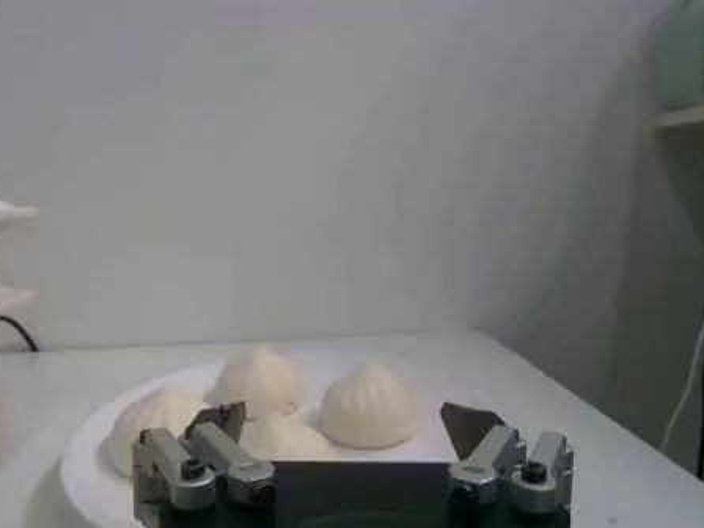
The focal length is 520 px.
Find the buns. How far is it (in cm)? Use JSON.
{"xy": [366, 406], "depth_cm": 37.8}
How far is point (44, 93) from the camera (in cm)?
59.4
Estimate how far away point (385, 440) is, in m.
0.38
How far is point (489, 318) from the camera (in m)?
0.70
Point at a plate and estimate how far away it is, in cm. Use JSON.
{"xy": [95, 470], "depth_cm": 33.5}
